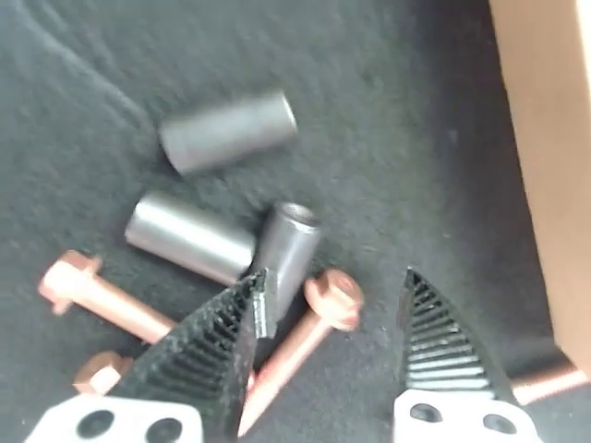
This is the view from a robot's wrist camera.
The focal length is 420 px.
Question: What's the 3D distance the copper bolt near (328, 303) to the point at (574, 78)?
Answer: 8.8 cm or so.

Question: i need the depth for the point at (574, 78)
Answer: It's 9.6 cm away.

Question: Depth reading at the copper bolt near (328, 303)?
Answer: I'd say 13.1 cm.

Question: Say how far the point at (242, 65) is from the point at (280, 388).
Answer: Roughly 11.6 cm.

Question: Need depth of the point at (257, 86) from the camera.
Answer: It's 12.3 cm away.

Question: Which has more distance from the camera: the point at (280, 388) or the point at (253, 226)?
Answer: It would be the point at (280, 388).

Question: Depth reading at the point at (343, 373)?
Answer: That's 15.8 cm.

